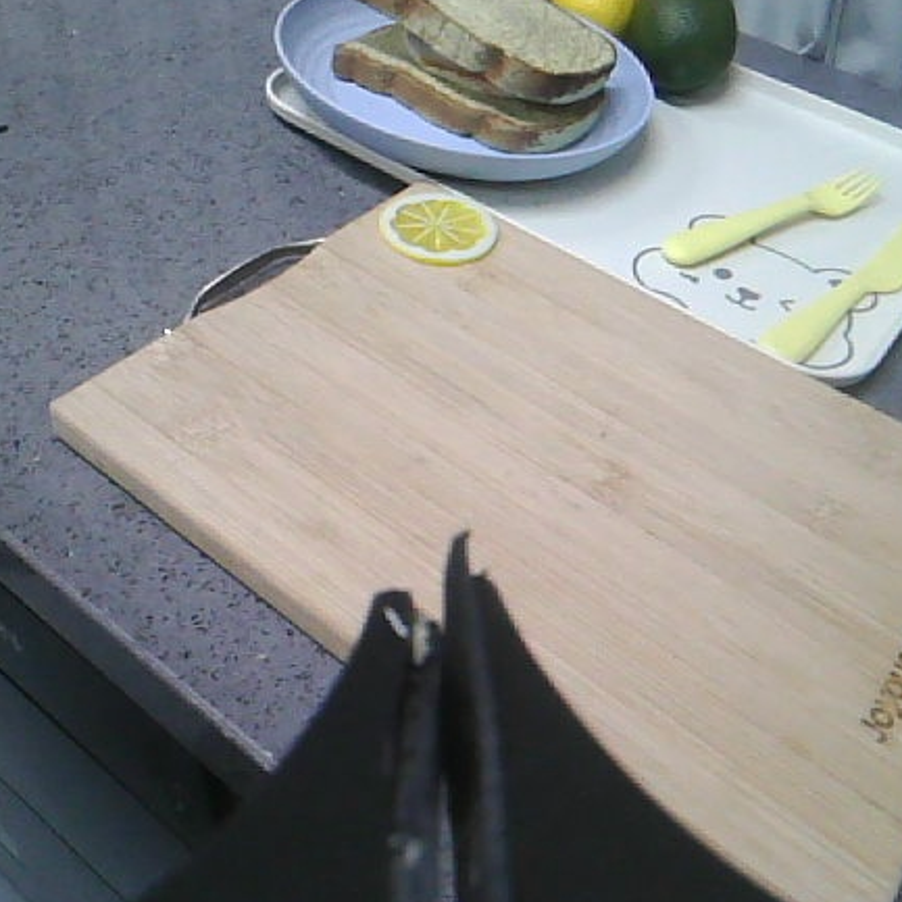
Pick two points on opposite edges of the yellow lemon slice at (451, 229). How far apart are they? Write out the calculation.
Physical size ≈ 5.7 cm
Endpoints: (382, 229), (496, 229)
Size in pixels = 496 - 382 = 114 px
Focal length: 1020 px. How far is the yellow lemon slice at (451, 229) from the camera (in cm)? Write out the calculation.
Distance from the camera = focal length * physical size / size in pixels = 1020 * 5.7 / 114 = 51.0 cm
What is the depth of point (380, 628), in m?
0.101
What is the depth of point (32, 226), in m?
0.502
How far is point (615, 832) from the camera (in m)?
0.068
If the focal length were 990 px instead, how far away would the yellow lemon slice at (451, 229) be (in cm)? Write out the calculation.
Distance from the camera = focal length * physical size / size in pixels = 990 * 5.7 / 114 = 49.5 cm
